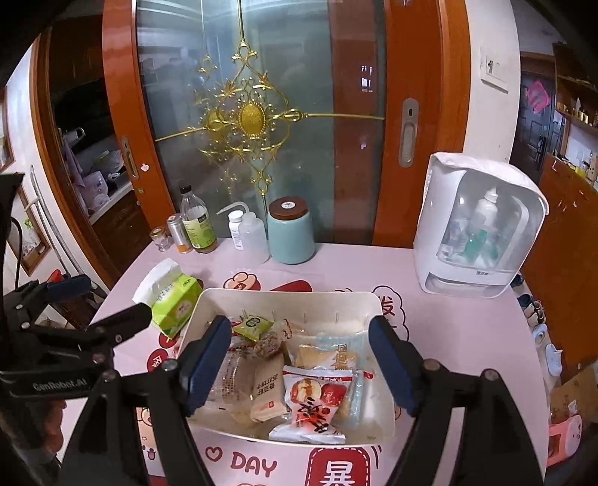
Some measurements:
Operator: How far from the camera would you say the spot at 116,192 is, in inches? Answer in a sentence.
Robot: The spot at 116,192 has a depth from the camera of 43.0 inches.
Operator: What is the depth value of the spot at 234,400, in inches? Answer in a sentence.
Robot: Relative to the camera, the spot at 234,400 sits at a depth of 10.6 inches.
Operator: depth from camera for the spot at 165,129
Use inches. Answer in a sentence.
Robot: Looking through the camera, the spot at 165,129 is about 18.3 inches away.
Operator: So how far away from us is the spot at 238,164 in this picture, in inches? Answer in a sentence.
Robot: The spot at 238,164 has a depth from the camera of 20.9 inches.
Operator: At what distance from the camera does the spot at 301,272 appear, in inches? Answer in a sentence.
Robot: The camera is separated from the spot at 301,272 by 20.8 inches.
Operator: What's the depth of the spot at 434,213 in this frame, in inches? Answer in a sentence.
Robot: From the lens, the spot at 434,213 is about 14.2 inches away.
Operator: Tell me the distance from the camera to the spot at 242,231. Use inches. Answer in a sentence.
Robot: The distance from the camera to the spot at 242,231 is 19.8 inches.
